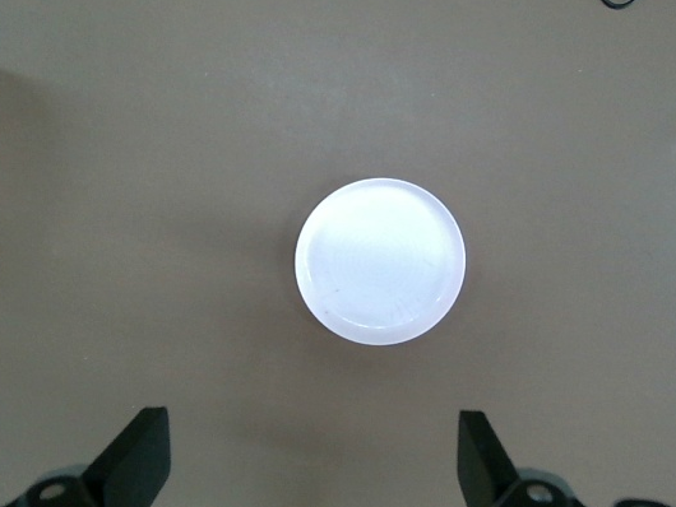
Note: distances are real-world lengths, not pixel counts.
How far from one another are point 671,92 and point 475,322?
33.1 centimetres

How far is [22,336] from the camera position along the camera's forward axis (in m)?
0.573

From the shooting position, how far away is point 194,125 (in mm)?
531

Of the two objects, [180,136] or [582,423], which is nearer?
[180,136]

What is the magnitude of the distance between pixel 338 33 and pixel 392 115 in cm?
10.2

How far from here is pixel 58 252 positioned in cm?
55.6

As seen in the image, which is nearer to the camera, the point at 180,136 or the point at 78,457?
the point at 180,136

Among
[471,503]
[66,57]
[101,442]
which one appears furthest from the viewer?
[101,442]

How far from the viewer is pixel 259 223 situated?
549 millimetres

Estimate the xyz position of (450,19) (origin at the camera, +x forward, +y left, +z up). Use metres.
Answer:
(0.508, -0.119, 0.246)

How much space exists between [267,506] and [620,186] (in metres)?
0.559

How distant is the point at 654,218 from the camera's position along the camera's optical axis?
21.34 inches

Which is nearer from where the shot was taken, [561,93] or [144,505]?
[144,505]

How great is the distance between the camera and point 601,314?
0.562m

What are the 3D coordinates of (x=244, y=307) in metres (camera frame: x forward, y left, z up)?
(0.566, 0.106, -0.061)

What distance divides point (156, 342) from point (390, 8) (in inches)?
17.73

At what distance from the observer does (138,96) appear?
1.726ft

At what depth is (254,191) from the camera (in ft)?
1.780

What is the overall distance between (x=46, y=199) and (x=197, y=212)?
0.544 feet

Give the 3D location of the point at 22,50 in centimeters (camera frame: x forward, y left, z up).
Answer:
(51.9, 33.2, 21.4)

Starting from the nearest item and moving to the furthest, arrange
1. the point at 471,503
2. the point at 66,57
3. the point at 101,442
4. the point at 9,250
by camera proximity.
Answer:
the point at 471,503, the point at 66,57, the point at 9,250, the point at 101,442

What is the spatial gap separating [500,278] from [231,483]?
403 mm

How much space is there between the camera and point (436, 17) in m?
0.508
